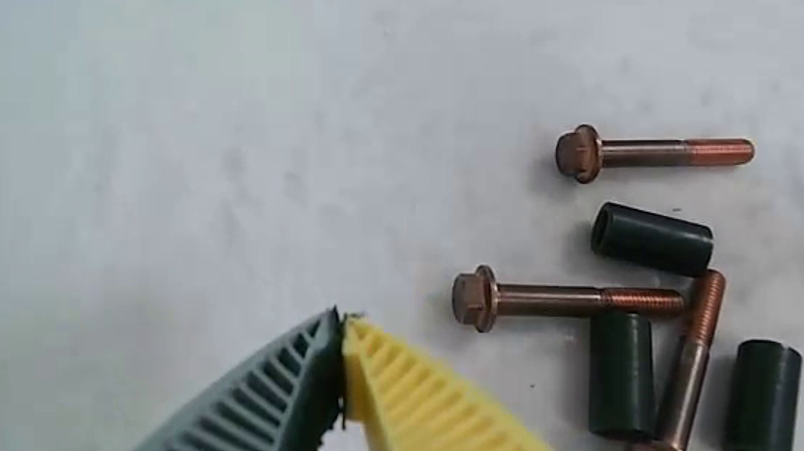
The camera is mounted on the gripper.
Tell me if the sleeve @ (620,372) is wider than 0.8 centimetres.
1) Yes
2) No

1

